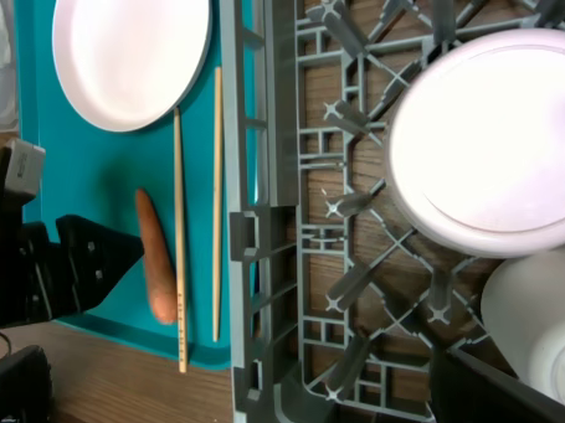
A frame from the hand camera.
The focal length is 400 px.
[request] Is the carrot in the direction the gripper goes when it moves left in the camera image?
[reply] Yes.
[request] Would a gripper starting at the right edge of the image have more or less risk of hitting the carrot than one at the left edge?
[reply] Less.
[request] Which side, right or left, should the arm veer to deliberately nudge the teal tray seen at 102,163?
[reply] Left.
